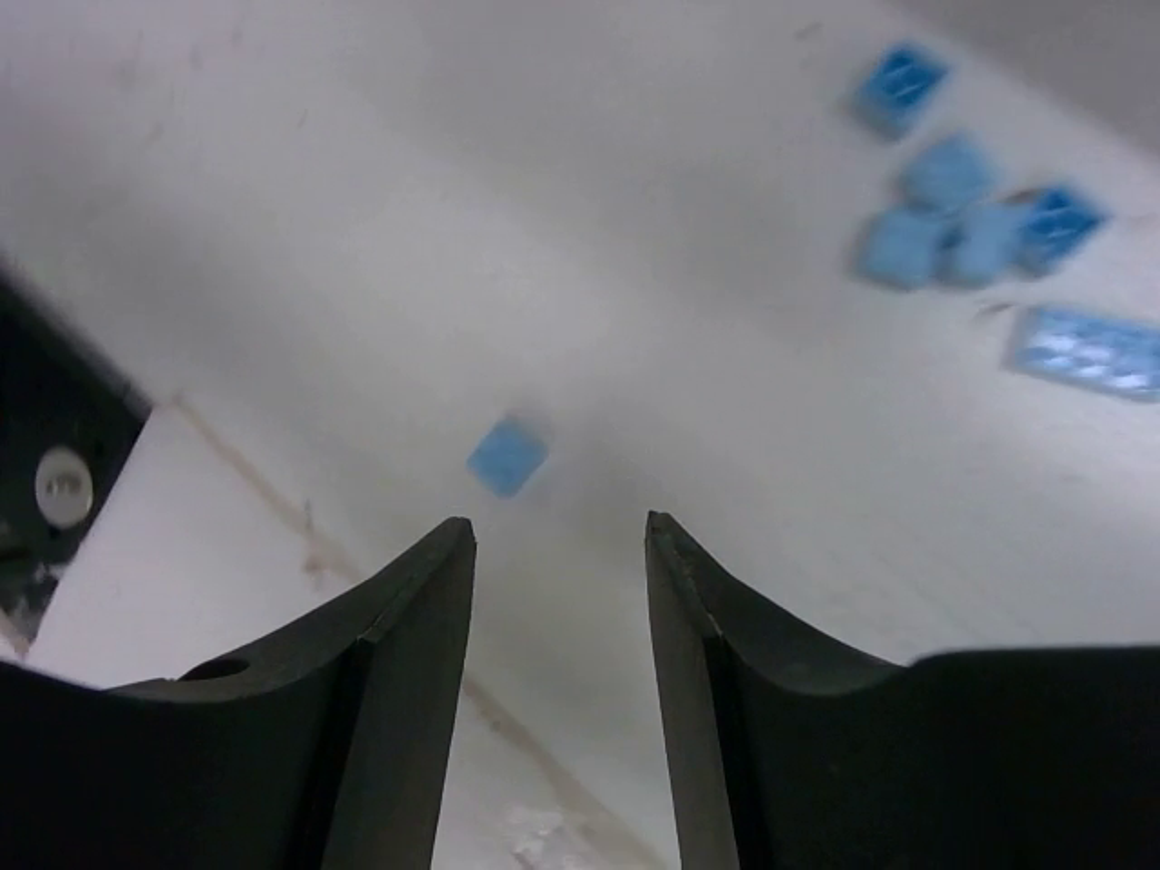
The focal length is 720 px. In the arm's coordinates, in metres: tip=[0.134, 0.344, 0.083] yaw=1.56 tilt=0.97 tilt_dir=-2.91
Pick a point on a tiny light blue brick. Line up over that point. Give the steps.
Tiny light blue brick: pixel (952, 173)
Where the gripper would land: (634, 517)
Error right in the picture ≈ 0.083 m
Error up in the picture ≈ 0.084 m
Picture right, in the arm's axes = (cos(yaw), sin(yaw)) = (cos(1.56), sin(1.56)) = (0.011, 1.000)
Picture up, in the arm's axes = (-sin(yaw), cos(yaw)) = (-1.000, 0.011)
Move = error right × picture right + error up × picture up = 0.083 × (0.011, 1.000) + 0.084 × (-1.000, 0.011) = (-0.083, 0.084) m
Goal = tip + move = (0.134, 0.344) + (-0.083, 0.084) = (0.051, 0.428) m
Distance to move = √((-0.083)² + 0.084²) = 0.118 m
Lined up already (within 0.02 m)? 0.118 ≥ 0.02, so no
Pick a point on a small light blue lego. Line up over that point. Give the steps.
Small light blue lego: pixel (908, 77)
Where the gripper would land: (634, 517)
Error right in the picture ≈ 0.074 m
Error up in the picture ≈ 0.108 m
Picture right, in the arm's axes = (cos(yaw), sin(yaw)) = (cos(1.56), sin(1.56)) = (0.011, 1.000)
Picture up, in the arm's axes = (-sin(yaw), cos(yaw)) = (-1.000, 0.011)
Move = error right × picture right + error up × picture up = 0.074 × (0.011, 1.000) + 0.108 × (-1.000, 0.011) = (-0.107, 0.075) m
Goal = tip + move = (0.134, 0.344) + (-0.107, 0.075) = (0.027, 0.419) m
Distance to move = √((-0.107)² + 0.075²) = 0.131 m
Lined up already (within 0.02 m)? 0.131 ≥ 0.02, so no
